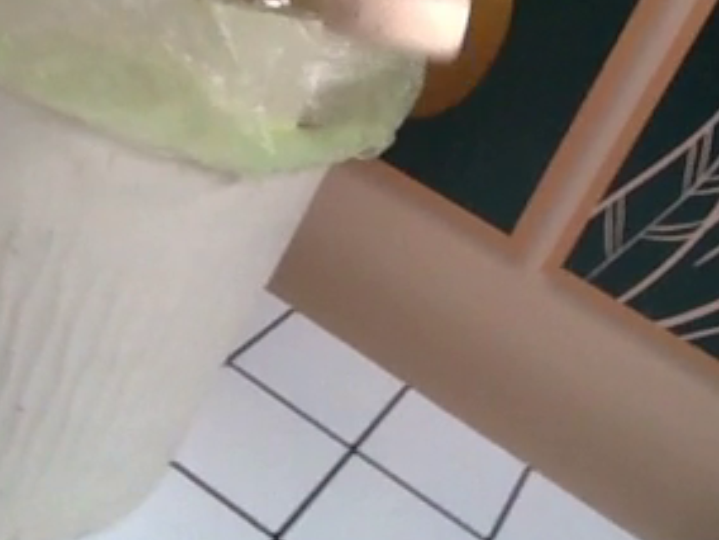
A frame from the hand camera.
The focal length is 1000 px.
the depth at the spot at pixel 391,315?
78.6 centimeters, roughly.

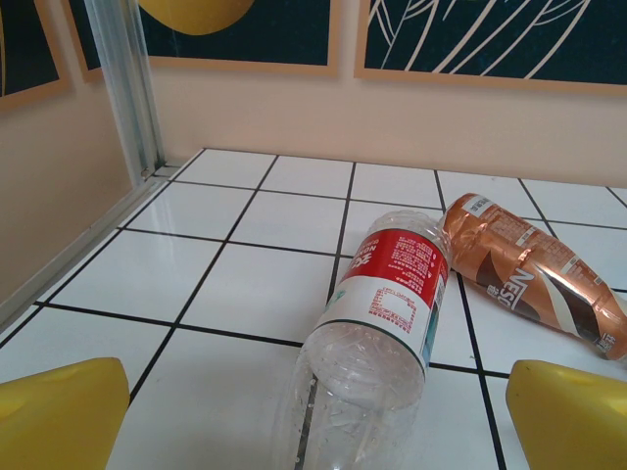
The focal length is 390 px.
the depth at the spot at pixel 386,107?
45.4 centimeters, roughly.

